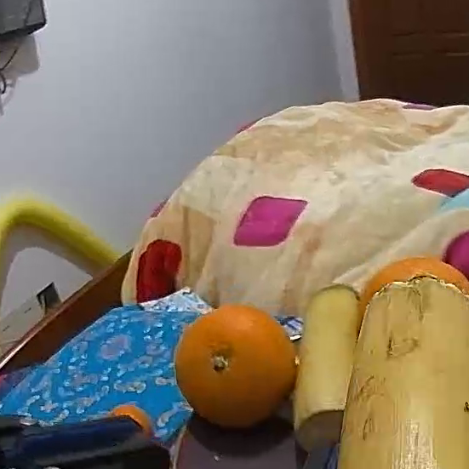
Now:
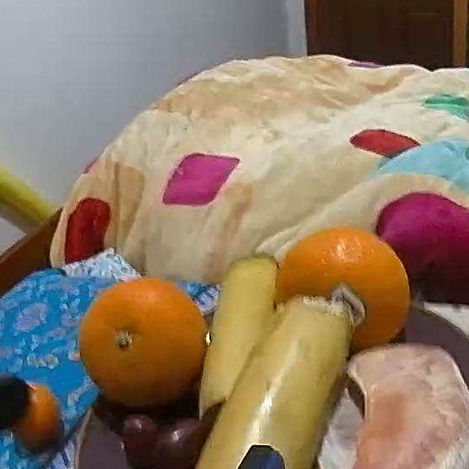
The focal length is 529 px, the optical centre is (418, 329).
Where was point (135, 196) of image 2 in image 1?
[206, 237]
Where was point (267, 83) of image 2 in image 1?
[327, 128]
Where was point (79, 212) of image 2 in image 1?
[150, 253]
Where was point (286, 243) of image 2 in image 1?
[362, 276]
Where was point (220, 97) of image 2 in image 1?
[282, 142]
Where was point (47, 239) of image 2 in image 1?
[118, 279]
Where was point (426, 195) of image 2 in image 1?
out of view
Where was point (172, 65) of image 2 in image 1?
[228, 112]
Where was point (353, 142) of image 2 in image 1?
[415, 182]
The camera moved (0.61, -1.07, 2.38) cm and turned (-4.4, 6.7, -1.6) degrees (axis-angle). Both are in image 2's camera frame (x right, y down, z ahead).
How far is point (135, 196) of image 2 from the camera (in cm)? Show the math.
In image 1: (206, 237)
Lens distortion: too large to triangulate
Depth by eye ~ 62.0 cm
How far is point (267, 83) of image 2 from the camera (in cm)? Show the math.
In image 1: (327, 128)
Lens distortion: too large to triangulate
Depth by eye ~ 73.6 cm
